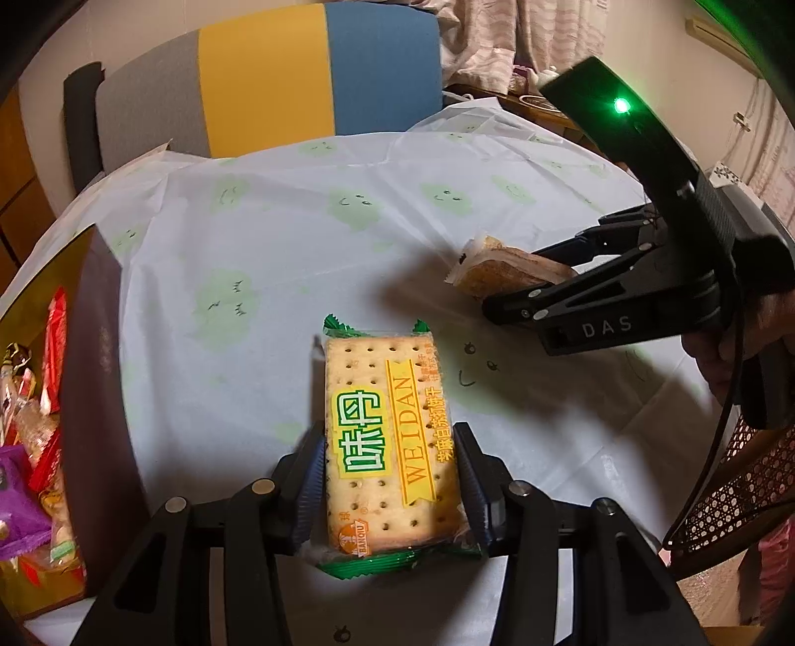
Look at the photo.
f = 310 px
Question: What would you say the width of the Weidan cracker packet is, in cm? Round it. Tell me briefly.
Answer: The Weidan cracker packet is roughly 4 centimetres across.

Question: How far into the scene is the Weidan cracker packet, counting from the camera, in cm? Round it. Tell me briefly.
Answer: The range from the camera to the Weidan cracker packet is 10 centimetres.

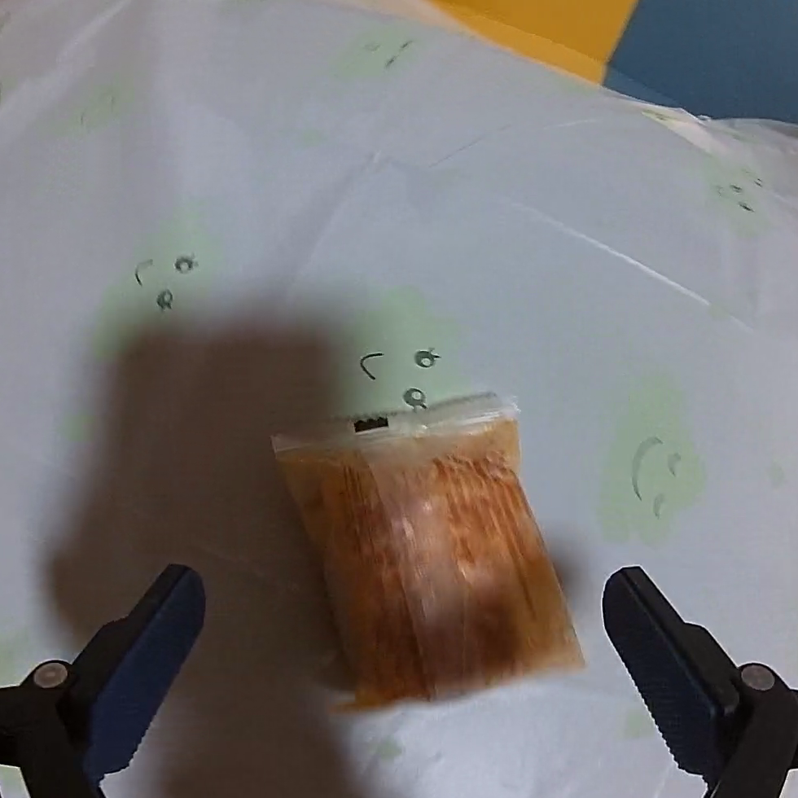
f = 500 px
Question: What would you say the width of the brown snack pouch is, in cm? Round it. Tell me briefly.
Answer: The brown snack pouch is roughly 6 centimetres across.

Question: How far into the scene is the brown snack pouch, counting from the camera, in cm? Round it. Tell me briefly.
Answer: The range from the camera to the brown snack pouch is 13 centimetres.

